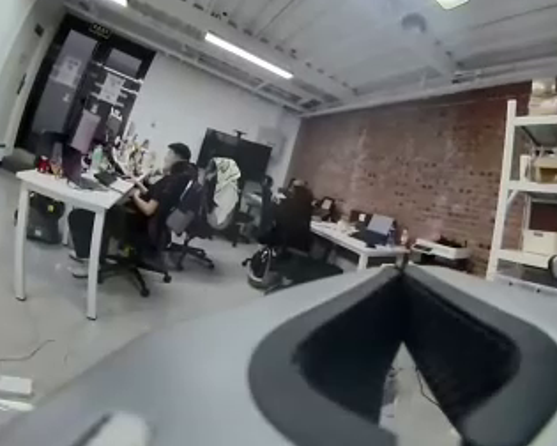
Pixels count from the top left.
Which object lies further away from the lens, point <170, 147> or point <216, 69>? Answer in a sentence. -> The more distant is point <216, 69>.
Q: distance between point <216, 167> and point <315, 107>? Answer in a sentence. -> I get 8.4 feet.
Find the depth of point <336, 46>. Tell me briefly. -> Roughly 8.9 feet from the viewpoint.
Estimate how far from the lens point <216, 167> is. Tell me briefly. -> 10.2 feet or so.
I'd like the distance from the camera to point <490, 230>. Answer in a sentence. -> It's 6.0 feet away.
